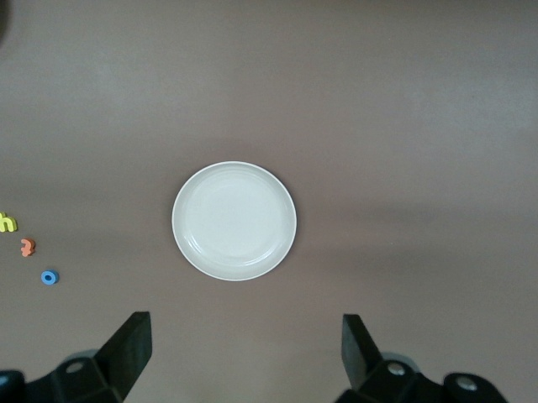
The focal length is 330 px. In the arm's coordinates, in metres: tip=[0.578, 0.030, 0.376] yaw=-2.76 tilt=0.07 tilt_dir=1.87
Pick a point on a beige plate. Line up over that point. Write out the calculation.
Beige plate: pixel (234, 220)
Spot straight below the gripper: (263, 198)
Gap right in the image ≈ -0.047 m
Gap up in the image ≈ -0.037 m
Image right, in the arm's axes = (cos(yaw), sin(yaw)) = (cos(-2.76), sin(-2.76)) = (-0.928, -0.372)
Image up, in the arm's axes = (-sin(yaw), cos(yaw)) = (0.372, -0.928)
Move = gap right * image right + gap up * image up = -0.047 * (-0.928, -0.372) + (-0.037) * (0.372, -0.928) = (0.030, 0.052) m
Target = tip + move = (0.578, 0.030) + (0.030, 0.052) = (0.608, 0.082) m
Length of the move = sqrt(0.030^2 + 0.052^2) = 0.060 m
Lined up already (within 0.02 m)? 0.060 >= 0.02, so no
